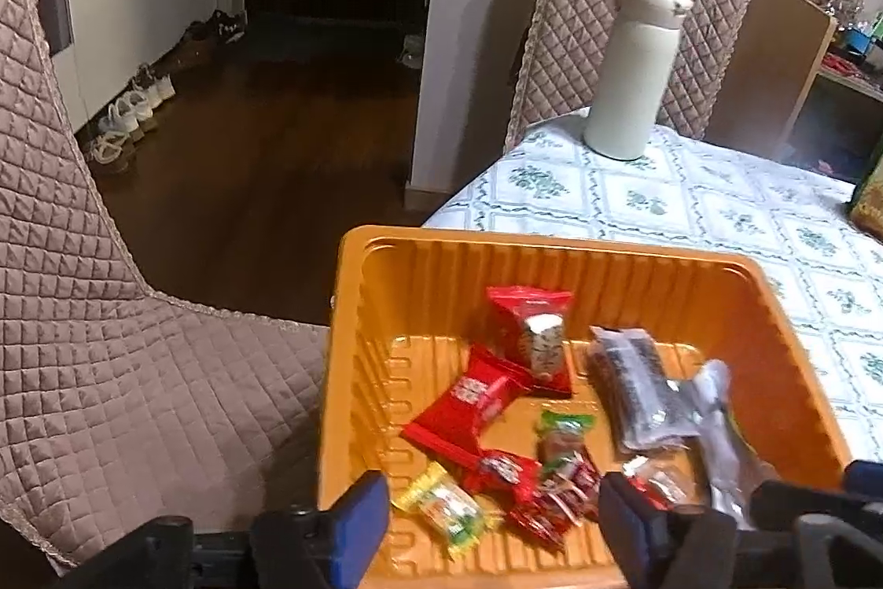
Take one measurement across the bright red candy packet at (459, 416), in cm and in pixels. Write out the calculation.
Real size ≈ 6.7 cm
Endpoints: (434, 455), (500, 358)
Size in the image = sqrt((500 - 434)^2 + (455 - 358)^2) = 117 px
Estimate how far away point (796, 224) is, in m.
0.555
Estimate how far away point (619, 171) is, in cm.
55.2
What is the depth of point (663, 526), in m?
0.102
